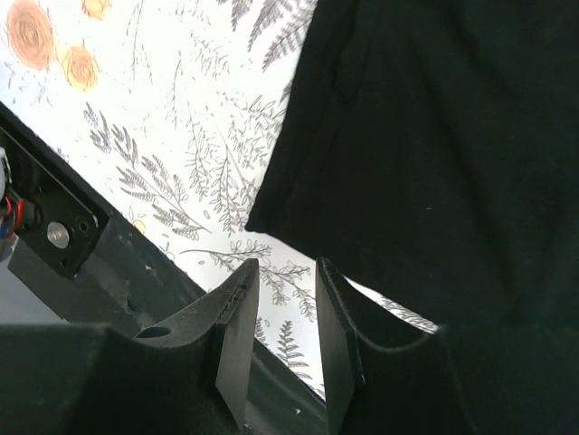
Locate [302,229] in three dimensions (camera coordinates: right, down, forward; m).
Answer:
(0.007, 0.005, 0.200)

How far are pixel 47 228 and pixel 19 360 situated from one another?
278 millimetres

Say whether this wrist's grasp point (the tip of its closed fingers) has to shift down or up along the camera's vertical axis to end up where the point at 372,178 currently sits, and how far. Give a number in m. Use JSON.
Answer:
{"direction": "up", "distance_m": 0.040}

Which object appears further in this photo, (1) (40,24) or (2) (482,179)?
(1) (40,24)

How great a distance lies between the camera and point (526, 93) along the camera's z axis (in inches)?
5.78

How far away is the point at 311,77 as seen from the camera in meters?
0.17

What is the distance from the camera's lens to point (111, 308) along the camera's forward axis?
272 millimetres

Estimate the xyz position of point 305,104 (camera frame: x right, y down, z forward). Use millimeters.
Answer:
(8, -59, 179)

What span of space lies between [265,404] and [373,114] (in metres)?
0.21

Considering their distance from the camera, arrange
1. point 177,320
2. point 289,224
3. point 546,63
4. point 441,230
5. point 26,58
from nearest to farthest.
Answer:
point 177,320
point 546,63
point 441,230
point 289,224
point 26,58

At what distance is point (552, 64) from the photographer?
14.1cm

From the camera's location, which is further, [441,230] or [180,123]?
[180,123]

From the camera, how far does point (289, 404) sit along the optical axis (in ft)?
0.81

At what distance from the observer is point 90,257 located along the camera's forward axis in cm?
26.6

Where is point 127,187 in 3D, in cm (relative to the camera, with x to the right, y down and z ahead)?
(-10.7, -2.3, 23.3)

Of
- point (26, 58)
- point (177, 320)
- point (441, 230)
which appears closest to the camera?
point (177, 320)

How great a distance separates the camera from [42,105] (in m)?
0.23

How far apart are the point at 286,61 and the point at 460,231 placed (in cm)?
12.1

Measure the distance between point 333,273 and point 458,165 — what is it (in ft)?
0.29

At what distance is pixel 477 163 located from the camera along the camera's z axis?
0.528 feet

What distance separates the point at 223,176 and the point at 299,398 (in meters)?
0.16

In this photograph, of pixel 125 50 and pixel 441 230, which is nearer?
pixel 441 230

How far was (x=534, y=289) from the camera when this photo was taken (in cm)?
16.5

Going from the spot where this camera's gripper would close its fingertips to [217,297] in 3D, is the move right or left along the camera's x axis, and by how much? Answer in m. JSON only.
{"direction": "left", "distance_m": 0.019}

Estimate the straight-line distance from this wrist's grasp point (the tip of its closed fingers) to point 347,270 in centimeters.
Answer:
6.1

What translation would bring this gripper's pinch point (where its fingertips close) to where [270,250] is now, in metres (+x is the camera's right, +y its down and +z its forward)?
(-0.010, -0.002, 0.065)

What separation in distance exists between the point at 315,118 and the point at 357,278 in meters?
0.09
